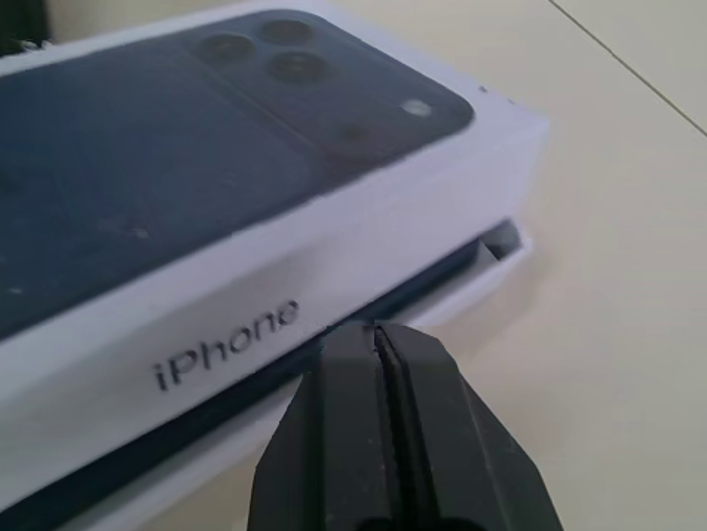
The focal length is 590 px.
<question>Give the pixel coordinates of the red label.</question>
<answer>I can't spot any red label.</answer>
